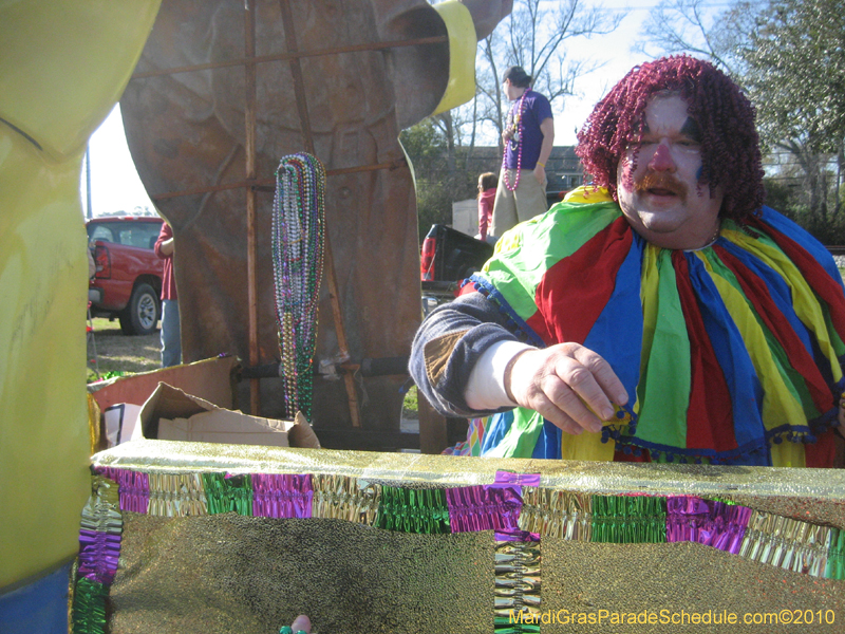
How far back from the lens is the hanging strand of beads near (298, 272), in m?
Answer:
~2.365 meters
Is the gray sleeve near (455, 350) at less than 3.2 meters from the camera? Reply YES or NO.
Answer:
YES
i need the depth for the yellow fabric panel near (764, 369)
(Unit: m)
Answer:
~1.410 meters
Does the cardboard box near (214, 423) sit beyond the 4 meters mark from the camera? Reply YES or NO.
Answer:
NO
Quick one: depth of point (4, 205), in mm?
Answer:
~1016 millimeters
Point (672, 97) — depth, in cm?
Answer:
~150.7 centimeters
